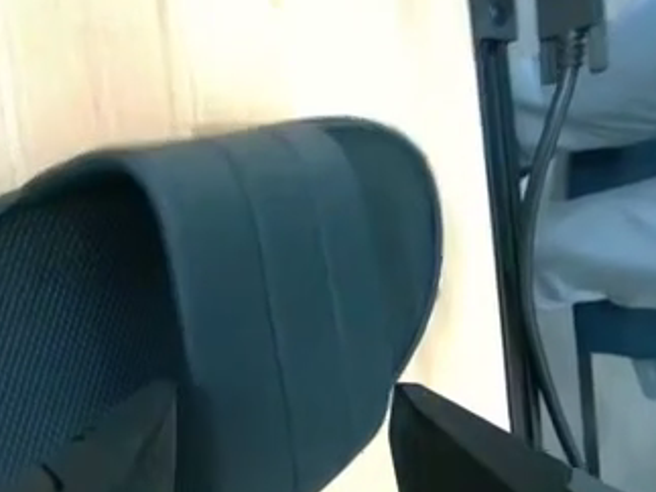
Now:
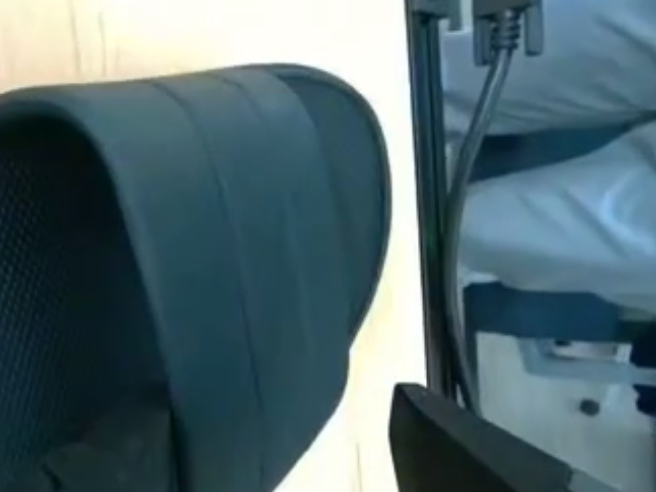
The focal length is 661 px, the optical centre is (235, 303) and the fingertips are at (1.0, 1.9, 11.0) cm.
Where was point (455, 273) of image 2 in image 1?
[552, 292]
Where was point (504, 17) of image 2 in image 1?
[568, 37]
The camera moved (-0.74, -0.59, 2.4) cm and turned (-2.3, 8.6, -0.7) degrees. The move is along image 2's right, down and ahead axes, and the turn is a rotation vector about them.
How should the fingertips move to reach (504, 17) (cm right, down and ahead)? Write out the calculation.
In image 1: (568, 37)
Lens distortion: small
Without the rotation = (568, 37) rotated by (2.3, -8.6, 0.7) degrees = (459, 26)
Disparity in x = 459 − 504 = -45 px
Pixels from centre = 459 − 235 = 224 px
Depth = (focal length × move right − pixels from centre × move ahead) / disparity = (661 × (-0.74) − 224 × 2.4) / (-45) = (-489.14 − 537.6) / (-45) = -1026.74 / (-45) = 22.8 cm
Right of the camera = (x − centre x) × depth / focal length = (504 − 235) × 22.8 / 661 = 9.3 cm
Down from the camera = (y − centre y) × depth / focal length = (17 − 303) × 22.8 / 661 = -9.9 cm
From the fingertips = (right, down, depth) − fingertips = (9.3, -9.9, 22.8) − (1.0, 1.9, 11.0) = (8.3, -11.8, 11.8) cm
Between the fingers? no
